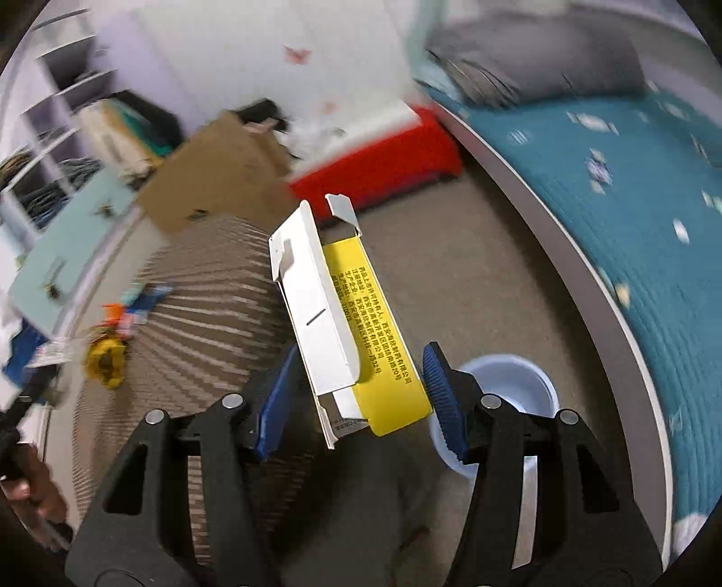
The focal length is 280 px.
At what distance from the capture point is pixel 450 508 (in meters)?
0.53

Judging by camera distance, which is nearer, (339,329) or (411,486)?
(339,329)

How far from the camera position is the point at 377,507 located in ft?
0.77

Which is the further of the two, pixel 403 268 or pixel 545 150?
pixel 403 268

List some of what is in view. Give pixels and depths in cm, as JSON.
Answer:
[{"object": "pale bin", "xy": [519, 379], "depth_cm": 51.3}, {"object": "yellow-and-white carton", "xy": [357, 325], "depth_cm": 10.7}]

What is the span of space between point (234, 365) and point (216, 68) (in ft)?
5.37

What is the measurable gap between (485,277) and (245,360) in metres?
0.93

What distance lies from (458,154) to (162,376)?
4.519 ft

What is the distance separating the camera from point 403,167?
1.23m

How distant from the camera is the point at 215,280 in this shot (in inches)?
8.71

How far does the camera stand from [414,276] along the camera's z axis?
107.2 cm

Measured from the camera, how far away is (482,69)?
656mm

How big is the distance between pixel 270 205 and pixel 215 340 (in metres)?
0.96

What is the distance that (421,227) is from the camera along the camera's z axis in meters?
1.21

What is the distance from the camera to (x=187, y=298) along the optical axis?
23.3 cm

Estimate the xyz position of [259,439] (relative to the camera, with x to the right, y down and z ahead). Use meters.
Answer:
(-0.028, 0.044, 0.063)

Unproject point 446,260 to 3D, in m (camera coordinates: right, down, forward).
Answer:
(0.324, -0.068, 1.048)

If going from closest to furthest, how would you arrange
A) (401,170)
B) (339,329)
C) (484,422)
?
(484,422), (339,329), (401,170)
